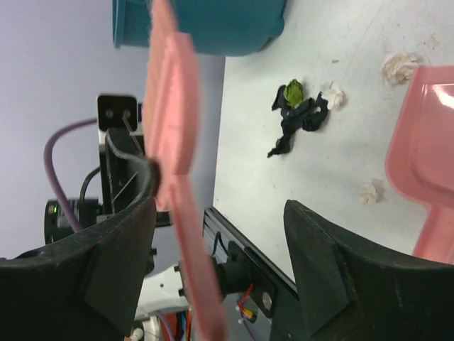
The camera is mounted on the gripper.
**Sideways distance, fingertips to the pink dustpan at pixel (420, 159) (millimetres)?**
198 mm to the right

**How much farther forward along the approach axis is the pink handle at pixel (435, 241) than the fingertips (millimetres)?**
22 mm

**How far ahead of the fingertips, along the gripper's axis, is the pink dustpan at pixel (420, 159) (millimetres)?**
104 mm

**How far left or right should I steer the arm to line up with the pink handle at pixel (435, 241) (millimetres)?**
180 mm to the right

